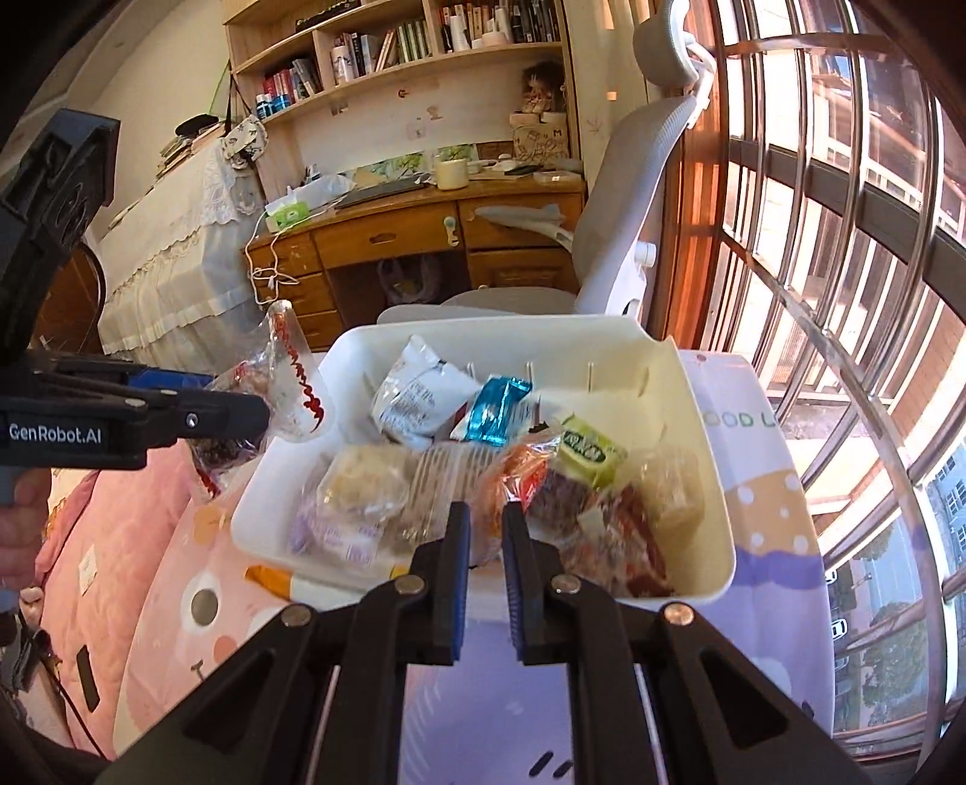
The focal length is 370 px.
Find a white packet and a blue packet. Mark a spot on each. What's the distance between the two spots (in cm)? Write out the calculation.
White packet: pixel (416, 398), depth ≈ 31.3 cm
Blue packet: pixel (494, 409), depth ≈ 31.6 cm
Offset in the image plane ≈ 6.7 cm
Depth offset = 31.6 - 31.3 = 0.3 cm
Total distance = sqrt(offset in the image plane^2 + depth offset^2) = sqrt(6.7^2 + 0.3^2) = 6.7 cm
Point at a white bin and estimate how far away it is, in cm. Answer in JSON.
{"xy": [655, 392], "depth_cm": 31.6}
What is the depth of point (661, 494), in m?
0.200
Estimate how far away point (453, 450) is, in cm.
27.9
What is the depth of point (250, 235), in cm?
113.5
